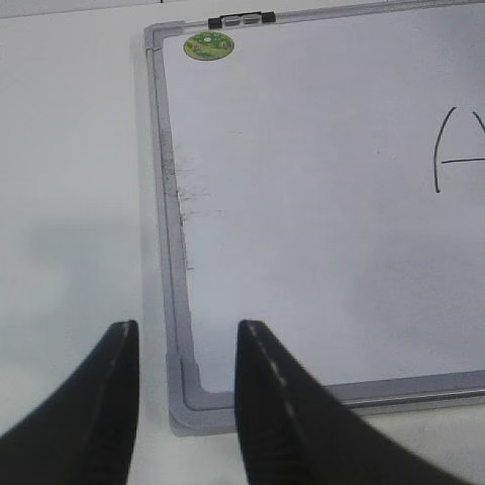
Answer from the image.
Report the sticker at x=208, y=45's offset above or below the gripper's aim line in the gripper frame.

up 64 mm

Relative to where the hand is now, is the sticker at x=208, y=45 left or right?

right

